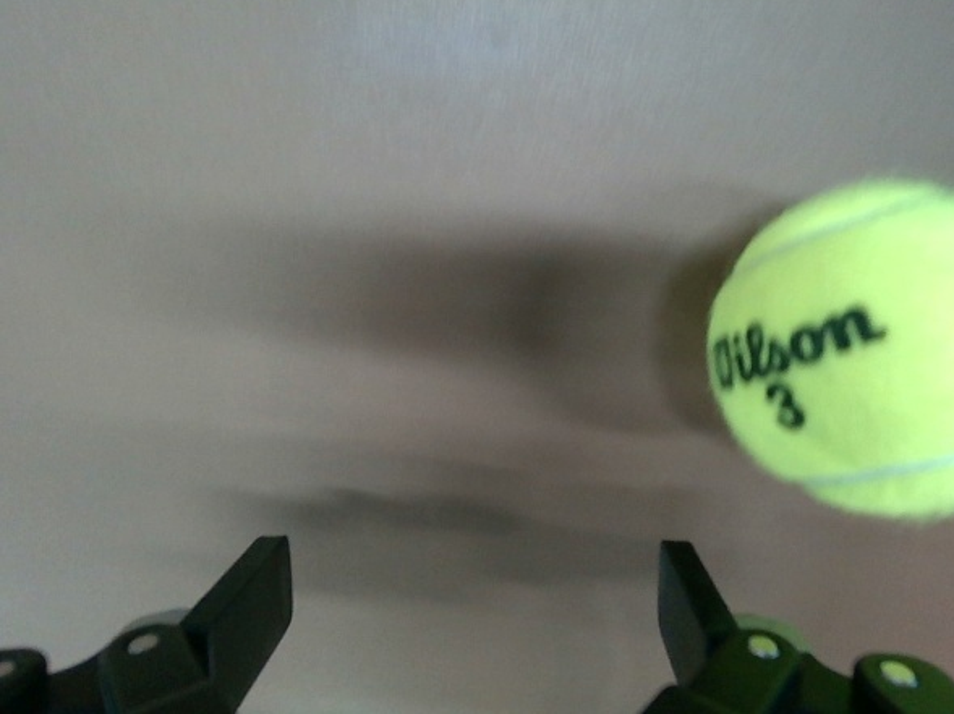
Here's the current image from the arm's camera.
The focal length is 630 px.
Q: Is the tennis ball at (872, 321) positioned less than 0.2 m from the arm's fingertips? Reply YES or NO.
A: YES.
